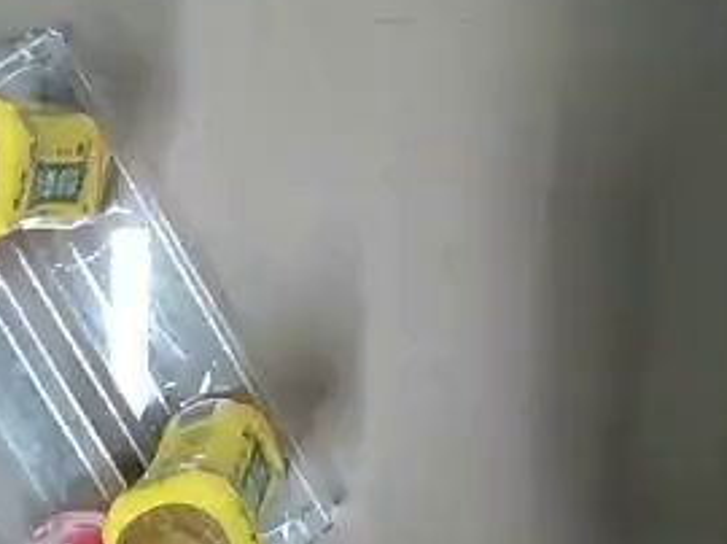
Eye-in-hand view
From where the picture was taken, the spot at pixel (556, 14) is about 58 cm away.
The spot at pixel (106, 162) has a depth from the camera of 57 cm.
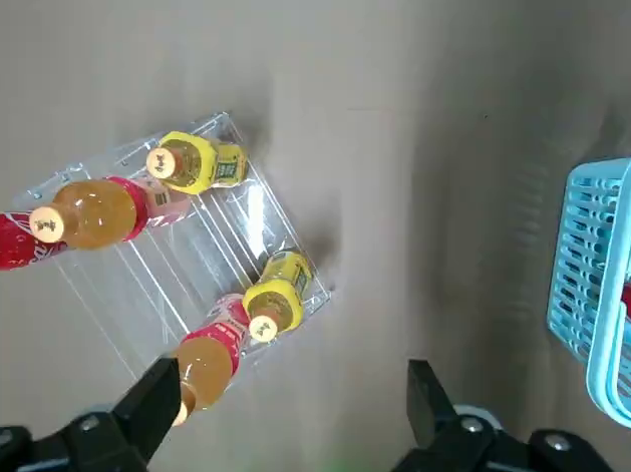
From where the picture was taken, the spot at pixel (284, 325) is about 41 cm away.
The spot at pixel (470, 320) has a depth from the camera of 60 cm.
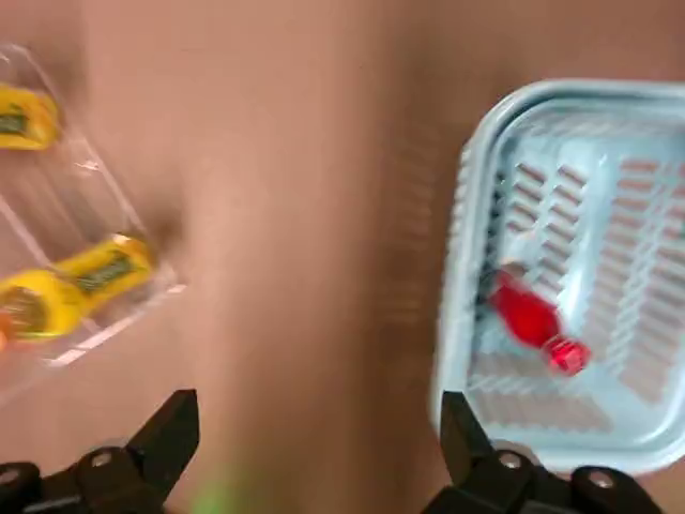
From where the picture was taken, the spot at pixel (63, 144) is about 48 cm away.
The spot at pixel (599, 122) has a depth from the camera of 38 cm.
